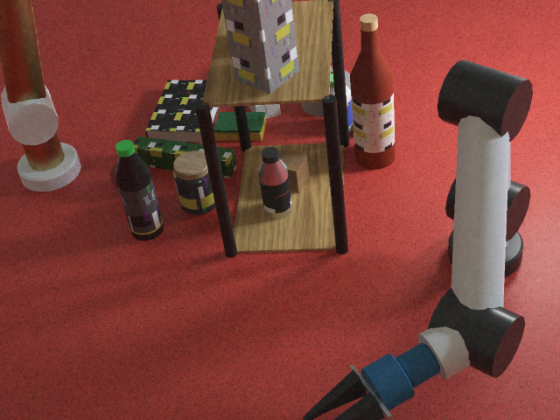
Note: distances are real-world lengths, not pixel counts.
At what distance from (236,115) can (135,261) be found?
34.8cm

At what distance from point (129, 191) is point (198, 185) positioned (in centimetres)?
12.8

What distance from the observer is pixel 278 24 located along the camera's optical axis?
1352 millimetres

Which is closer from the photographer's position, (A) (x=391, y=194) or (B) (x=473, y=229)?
(B) (x=473, y=229)

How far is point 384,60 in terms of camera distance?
5.287ft

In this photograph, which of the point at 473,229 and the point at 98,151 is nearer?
the point at 473,229

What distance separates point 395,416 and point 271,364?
0.685ft

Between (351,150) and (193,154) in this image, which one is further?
(351,150)

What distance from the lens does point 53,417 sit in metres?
1.39

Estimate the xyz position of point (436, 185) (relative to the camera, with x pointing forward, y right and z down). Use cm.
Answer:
(168.3, 28.4, -4.4)

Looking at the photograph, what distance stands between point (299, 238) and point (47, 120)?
0.51 metres

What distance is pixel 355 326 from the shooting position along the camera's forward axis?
1.46 m

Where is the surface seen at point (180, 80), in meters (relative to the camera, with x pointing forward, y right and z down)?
(1.972, -0.211, -0.275)

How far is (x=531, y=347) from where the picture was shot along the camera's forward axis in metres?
1.39

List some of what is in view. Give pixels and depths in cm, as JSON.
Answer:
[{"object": "bottle", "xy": [137, 193], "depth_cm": 158.4}, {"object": "sponge", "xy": [230, 129], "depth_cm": 183.1}]

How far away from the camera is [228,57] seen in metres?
1.49

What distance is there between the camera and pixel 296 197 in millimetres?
1693

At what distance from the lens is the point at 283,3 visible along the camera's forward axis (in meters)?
1.34
